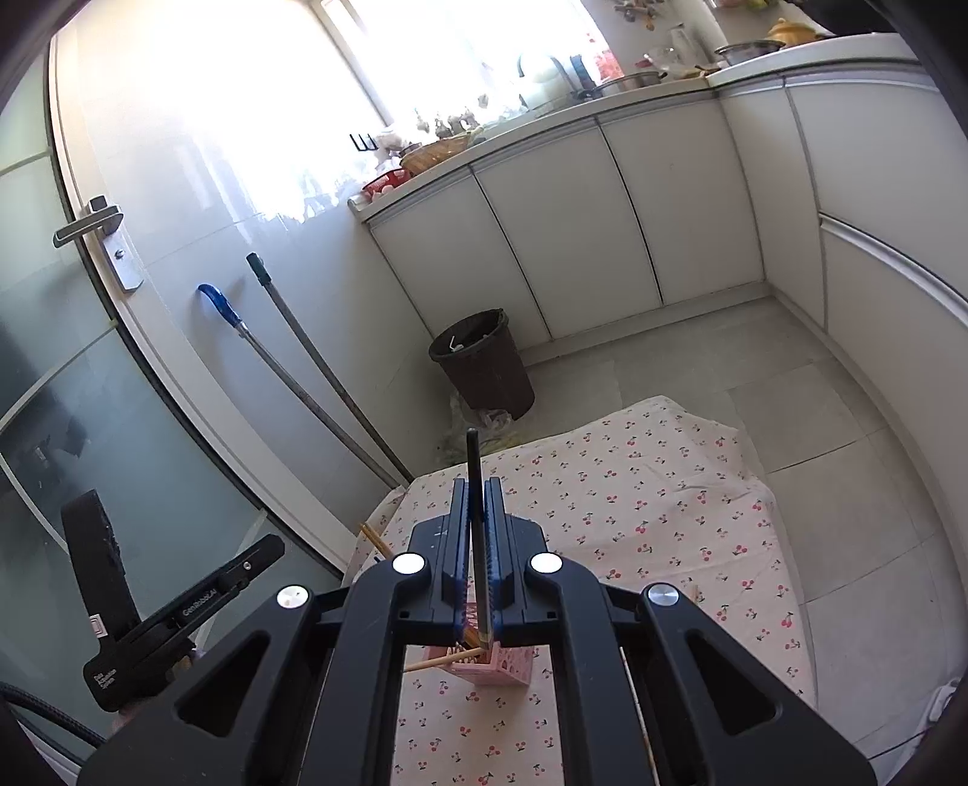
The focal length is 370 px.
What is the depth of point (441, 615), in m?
0.067
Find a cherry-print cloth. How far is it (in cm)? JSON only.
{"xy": [647, 495], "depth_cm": 43.0}
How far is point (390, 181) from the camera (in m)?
1.091
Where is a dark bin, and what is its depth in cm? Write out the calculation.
Location: (489, 375)
Edge pixels: (451, 381), (520, 357)
Span in the image = sqrt((520 - 451)^2 + (381 - 357)^2) = 73 px
Real span ≈ 21.6 cm
Distance from the camera = focal length * real span / span in the image = 370 * 21.6 / 73 = 109.5 cm
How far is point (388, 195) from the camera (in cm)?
103.5
